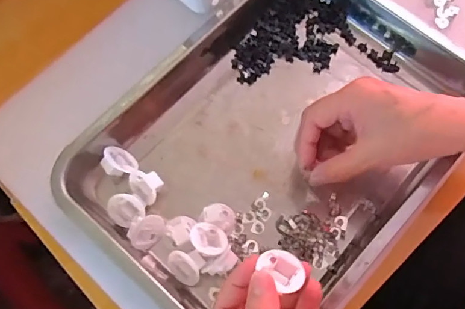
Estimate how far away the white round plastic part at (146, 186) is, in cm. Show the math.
Edges: (151, 171), (151, 206)
True span ~ 3.3 cm
Span in the image = 206 - 171 = 35 px
Focal length ~ 430 px
Distance from the camera = focal length * true span / span in the image = 430 * 3.3 / 35 = 40.5 cm
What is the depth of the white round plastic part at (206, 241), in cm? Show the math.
Edges: (189, 239), (228, 239)
True span ~ 3.5 cm
Span in the image = 228 - 189 = 39 px
Distance from the camera = focal length * true span / span in the image = 430 * 3.5 / 39 = 38.6 cm
